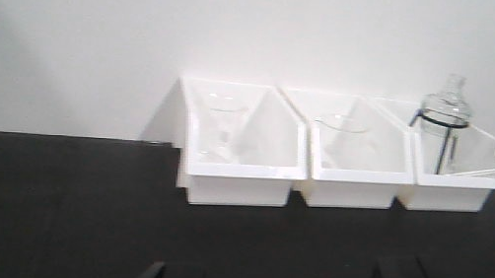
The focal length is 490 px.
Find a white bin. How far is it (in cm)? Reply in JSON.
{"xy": [243, 150], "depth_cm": 76.3}
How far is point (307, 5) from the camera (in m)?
0.758
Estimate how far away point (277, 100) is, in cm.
74.8
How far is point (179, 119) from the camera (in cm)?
77.1
